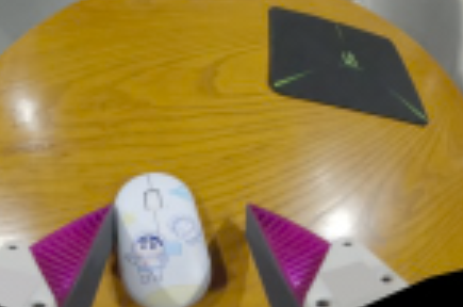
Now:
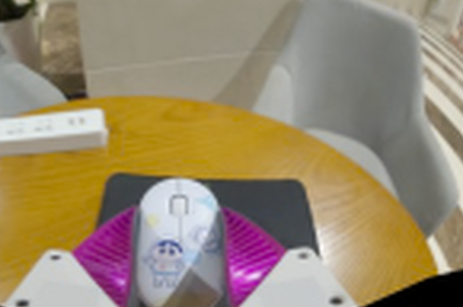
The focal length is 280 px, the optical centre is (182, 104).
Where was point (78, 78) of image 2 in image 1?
hidden
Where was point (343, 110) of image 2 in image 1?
hidden
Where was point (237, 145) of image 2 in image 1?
[348, 14]
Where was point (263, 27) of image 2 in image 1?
out of view
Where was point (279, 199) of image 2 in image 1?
[381, 45]
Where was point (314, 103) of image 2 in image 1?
hidden
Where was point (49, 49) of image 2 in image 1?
out of view
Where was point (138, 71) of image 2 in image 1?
out of view
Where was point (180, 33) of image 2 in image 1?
out of view
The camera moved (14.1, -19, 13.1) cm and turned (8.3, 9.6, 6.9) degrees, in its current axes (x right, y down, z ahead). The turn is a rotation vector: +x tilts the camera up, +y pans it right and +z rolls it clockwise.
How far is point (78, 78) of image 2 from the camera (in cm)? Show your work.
Match in image 1: hidden, so can't triangulate
Estimated depth ≈ 189.7 cm
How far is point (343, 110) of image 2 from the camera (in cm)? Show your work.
Match in image 1: hidden, so can't triangulate
Estimated depth ≈ 86.7 cm
